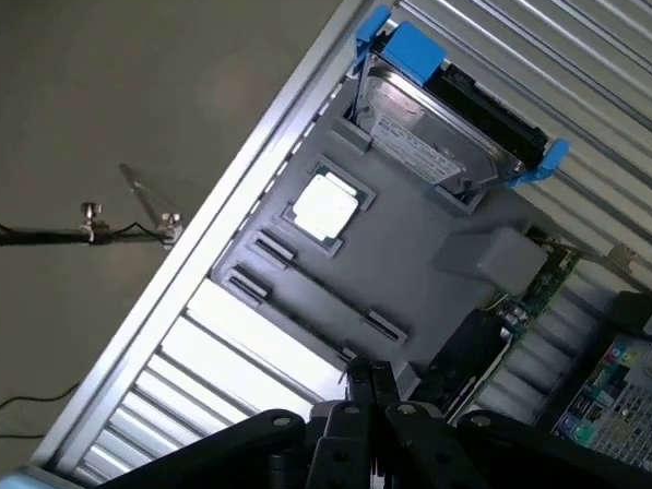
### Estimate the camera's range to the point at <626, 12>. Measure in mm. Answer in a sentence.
From the lens, the point at <626, 12> is about 365 millimetres away.

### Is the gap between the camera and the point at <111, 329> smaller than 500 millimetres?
Nope.

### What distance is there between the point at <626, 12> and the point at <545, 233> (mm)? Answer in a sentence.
The real-world distance between the point at <626, 12> and the point at <545, 233> is approximately 221 millimetres.

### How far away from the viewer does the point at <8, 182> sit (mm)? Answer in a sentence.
Along the camera's viewing axis, the point at <8, 182> is 1217 millimetres out.

